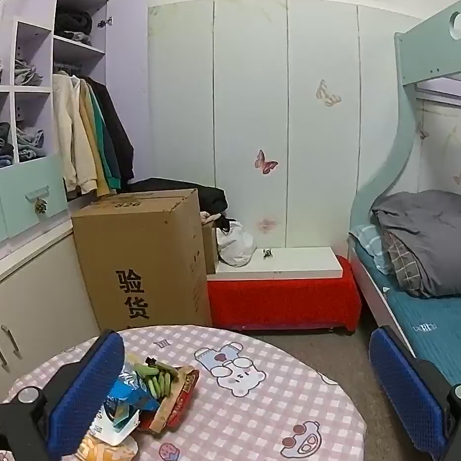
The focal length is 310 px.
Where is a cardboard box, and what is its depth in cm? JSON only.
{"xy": [210, 253], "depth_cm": 144.9}
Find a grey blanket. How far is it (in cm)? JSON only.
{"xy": [448, 244], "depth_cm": 105.4}
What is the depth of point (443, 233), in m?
1.105
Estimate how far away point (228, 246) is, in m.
1.532
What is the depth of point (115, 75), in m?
1.364
